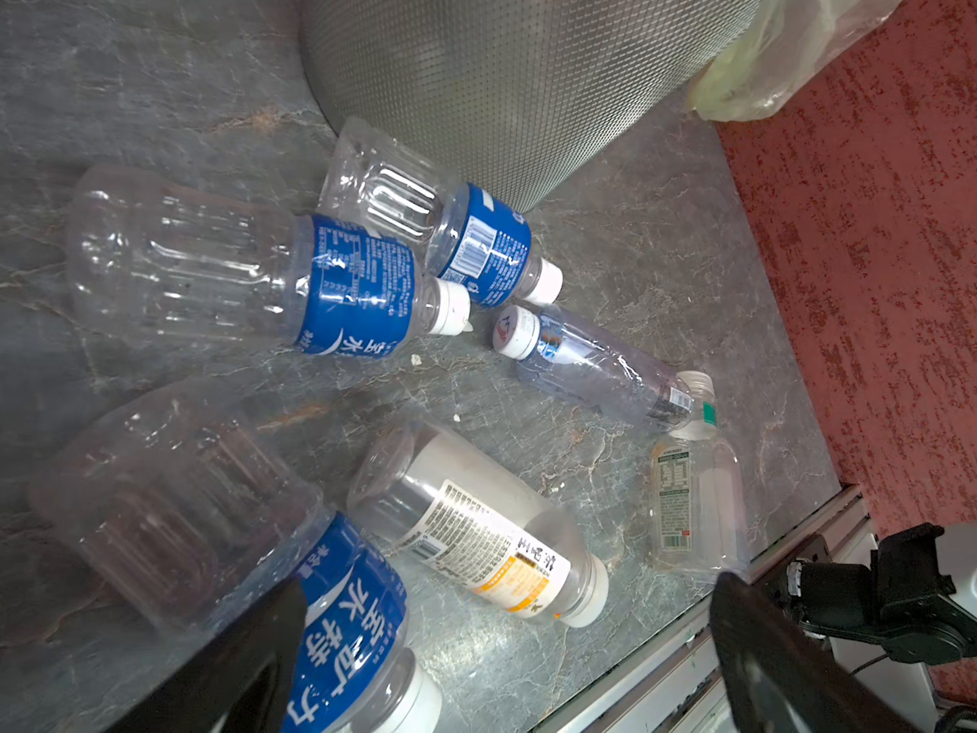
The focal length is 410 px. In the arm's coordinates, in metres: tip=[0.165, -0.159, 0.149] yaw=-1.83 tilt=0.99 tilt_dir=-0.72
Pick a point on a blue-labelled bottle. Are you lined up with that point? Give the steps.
Blue-labelled bottle: at (387, 189)
Going straight down, the gripper lands at: (376, 577)
Offset right in the picture ≈ -0.014 m (measured parallel to the ground, though from here the point appears right of the landing spot)
Offset up in the picture ≈ 0.170 m
Picture right, in the arm's axes = (cos(yaw), sin(yaw)) = (cos(-1.83), sin(-1.83)) = (-0.256, -0.967)
Picture up, in the arm's axes = (-sin(yaw), cos(yaw)) = (0.967, -0.256)
Move = offset right · picture right + offset up · picture up = -0.014 · (-0.256, -0.967) + 0.170 · (0.967, -0.256) = (0.168, -0.030) m
New position = tip + move = (0.165, -0.159) + (0.168, -0.030) = (0.333, -0.189) m
Length of the move = √(0.168² + (-0.030)²) = 0.171 m
Lined up (within 0.02 m)? 0.171 ≥ 0.02, so no
